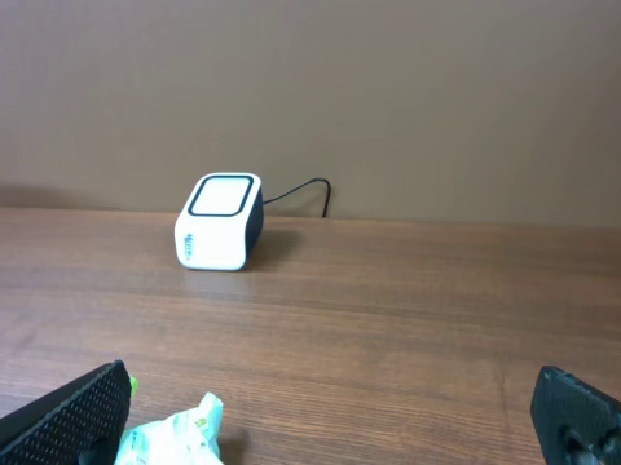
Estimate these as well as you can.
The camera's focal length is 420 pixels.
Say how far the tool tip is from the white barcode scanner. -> Close to 42.0cm.
